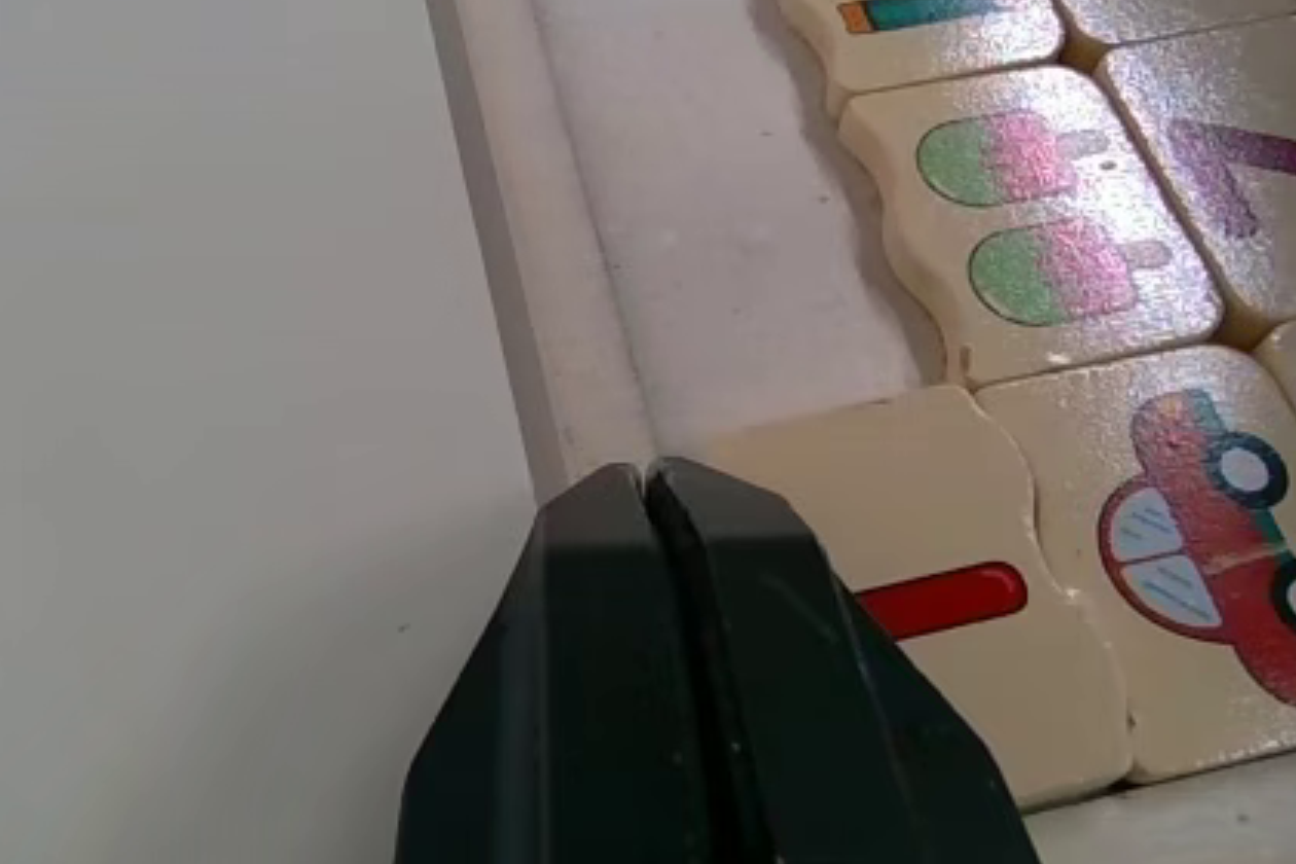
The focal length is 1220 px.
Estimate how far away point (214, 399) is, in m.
0.12
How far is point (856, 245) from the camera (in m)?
0.12
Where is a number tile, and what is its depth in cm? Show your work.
Location: (1201, 532)
Endpoints: (1132, 359), (1291, 744)
Span in pixels = sqrt((1291 - 1132)^2 + (744 - 359)^2) = 417 px
Actual span: about 3.5 cm
Depth = focal length * actual span / span in pixels = 1220 * 3.5 / 417 = 10.2 cm
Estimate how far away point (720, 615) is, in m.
0.08
